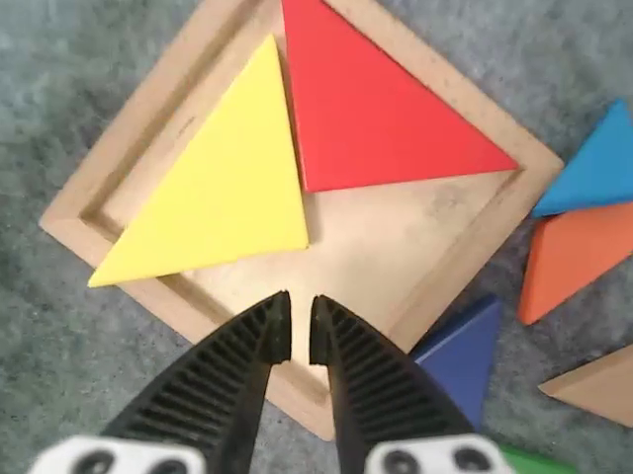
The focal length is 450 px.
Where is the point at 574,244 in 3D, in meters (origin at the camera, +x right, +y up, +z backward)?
(0.086, -0.004, -0.148)

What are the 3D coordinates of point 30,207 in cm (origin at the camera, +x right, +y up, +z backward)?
(-9.8, 0.8, -15.8)

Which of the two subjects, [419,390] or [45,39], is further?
[45,39]

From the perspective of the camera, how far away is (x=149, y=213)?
0.15m

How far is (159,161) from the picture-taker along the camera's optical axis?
0.15 metres

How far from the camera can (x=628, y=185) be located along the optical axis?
140mm

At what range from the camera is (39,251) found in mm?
159

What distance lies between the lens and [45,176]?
0.16 m

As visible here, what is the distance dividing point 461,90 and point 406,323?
7.8cm

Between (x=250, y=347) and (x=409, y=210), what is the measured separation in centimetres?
7.4

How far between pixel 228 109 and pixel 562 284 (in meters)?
0.12

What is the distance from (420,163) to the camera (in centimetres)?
14.4

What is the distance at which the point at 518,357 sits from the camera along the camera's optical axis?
161 mm

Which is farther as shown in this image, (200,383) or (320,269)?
(320,269)

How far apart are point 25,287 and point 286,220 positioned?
0.320 ft

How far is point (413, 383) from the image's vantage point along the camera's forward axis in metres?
0.09

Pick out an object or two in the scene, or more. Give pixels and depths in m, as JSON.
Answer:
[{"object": "red triangle", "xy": [376, 110], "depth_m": 0.142}, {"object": "yellow triangle", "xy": [218, 188], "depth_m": 0.146}]
